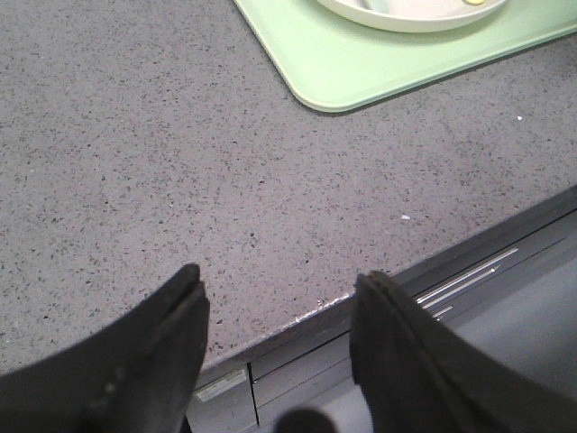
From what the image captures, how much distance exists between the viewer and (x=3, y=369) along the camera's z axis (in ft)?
0.784

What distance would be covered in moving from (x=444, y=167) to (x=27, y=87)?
32.7cm

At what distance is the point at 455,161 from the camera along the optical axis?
0.326 metres

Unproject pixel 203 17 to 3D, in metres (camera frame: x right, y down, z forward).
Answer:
(-0.078, -0.162, 0.402)

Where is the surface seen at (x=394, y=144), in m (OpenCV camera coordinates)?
(0.079, -0.039, 0.332)

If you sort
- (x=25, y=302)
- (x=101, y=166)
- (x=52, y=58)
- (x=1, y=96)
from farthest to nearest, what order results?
1. (x=52, y=58)
2. (x=1, y=96)
3. (x=101, y=166)
4. (x=25, y=302)

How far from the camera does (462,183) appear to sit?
315 millimetres

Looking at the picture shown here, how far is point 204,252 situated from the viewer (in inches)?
11.06

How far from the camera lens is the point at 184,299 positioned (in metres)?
0.099

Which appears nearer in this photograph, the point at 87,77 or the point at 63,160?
the point at 63,160

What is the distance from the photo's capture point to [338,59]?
1.231 feet

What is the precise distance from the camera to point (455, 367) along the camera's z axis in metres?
0.074

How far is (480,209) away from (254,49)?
22.4 centimetres

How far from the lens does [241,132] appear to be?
13.13 inches

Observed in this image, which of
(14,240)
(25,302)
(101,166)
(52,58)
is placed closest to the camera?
(25,302)

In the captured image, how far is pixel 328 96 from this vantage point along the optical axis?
351 millimetres

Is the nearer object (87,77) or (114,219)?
(114,219)

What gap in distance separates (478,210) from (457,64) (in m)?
0.139

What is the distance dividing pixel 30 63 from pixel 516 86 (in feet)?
1.311

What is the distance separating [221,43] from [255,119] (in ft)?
0.299

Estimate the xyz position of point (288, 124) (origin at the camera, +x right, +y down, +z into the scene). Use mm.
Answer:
(0, -55, 339)

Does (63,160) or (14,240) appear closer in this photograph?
(14,240)

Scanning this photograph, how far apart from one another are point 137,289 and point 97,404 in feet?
0.712
